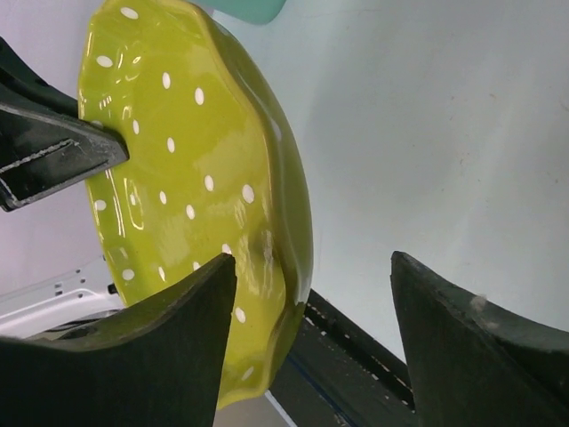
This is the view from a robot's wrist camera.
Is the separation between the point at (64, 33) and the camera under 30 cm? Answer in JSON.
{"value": false}

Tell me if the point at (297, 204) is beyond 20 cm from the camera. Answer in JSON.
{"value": false}

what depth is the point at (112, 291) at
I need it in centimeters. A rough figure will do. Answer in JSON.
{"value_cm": 48}

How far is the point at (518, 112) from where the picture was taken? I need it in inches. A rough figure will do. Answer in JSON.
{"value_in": 11}

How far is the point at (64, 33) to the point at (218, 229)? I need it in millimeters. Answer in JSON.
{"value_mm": 649}

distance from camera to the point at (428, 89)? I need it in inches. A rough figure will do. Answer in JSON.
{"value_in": 13}

